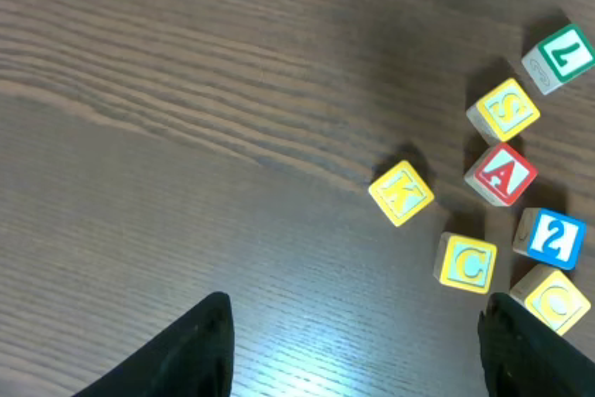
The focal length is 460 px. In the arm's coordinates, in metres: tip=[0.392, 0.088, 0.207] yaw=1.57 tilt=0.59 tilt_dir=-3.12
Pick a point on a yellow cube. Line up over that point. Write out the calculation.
Yellow cube: at (544, 291)
Where the gripper would land: (355, 250)
Offset right in the picture ≈ 0.113 m
Offset up in the picture ≈ -0.021 m
Picture right, in the arm's axes = (cos(yaw), sin(yaw)) = (cos(1.57), sin(1.57)) = (0.001, 1.000)
Picture up, in the arm's axes = (-sin(yaw), cos(yaw)) = (-1.000, 0.001)
Move = offset right · picture right + offset up · picture up = 0.113 · (0.001, 1.000) + (-0.021) · (-1.000, 0.001) = (0.021, 0.113) m
New position = tip + move = (0.392, 0.088) + (0.021, 0.113) = (0.413, 0.201) m
Length of the move = √(0.021² + 0.113²) = 0.115 m
Lined up before the move (within 0.02 m)? 0.115 ≥ 0.02, so no
